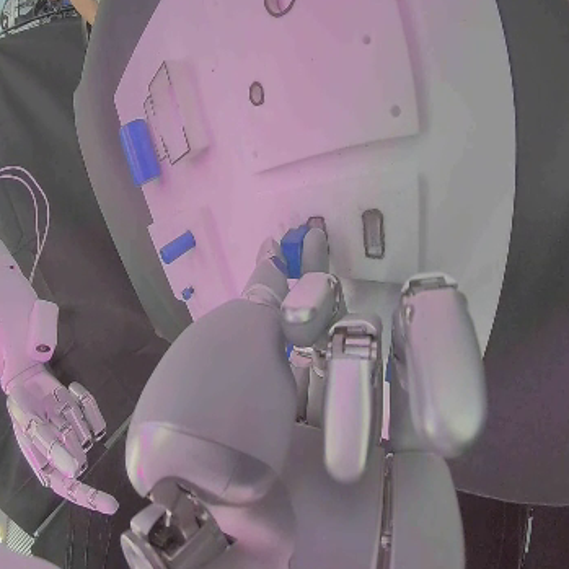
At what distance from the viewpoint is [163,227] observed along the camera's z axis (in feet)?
0.83

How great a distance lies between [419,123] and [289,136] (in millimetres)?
73

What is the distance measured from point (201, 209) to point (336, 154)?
0.452 feet

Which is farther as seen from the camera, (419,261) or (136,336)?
(136,336)

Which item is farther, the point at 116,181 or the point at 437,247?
the point at 116,181

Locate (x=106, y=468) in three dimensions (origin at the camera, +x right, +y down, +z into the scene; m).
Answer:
(-0.872, 0.732, 0.724)

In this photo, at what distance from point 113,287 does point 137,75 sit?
966mm

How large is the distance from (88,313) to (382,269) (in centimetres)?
117.2

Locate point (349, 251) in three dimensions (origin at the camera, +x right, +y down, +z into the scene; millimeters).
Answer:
(41, -16, 135)

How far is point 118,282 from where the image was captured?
882 mm

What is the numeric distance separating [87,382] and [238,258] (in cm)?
122.3

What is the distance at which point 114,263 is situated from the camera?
84.7 centimetres

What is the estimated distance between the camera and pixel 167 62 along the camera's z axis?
13.0 cm

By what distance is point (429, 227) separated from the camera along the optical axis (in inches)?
4.20

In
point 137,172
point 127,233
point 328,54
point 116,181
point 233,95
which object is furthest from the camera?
point 127,233

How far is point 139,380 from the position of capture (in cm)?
110.7

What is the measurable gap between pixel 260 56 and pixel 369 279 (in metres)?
0.13

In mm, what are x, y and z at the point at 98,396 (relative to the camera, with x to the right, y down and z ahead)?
(-1003, 485, 876)

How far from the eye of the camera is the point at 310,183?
13.3cm

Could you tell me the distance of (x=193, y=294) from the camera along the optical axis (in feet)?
0.91

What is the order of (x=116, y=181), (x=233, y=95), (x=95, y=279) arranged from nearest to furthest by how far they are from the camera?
(x=233, y=95) < (x=116, y=181) < (x=95, y=279)

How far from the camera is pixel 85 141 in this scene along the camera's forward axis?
1.185 ft

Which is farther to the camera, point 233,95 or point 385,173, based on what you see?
point 233,95
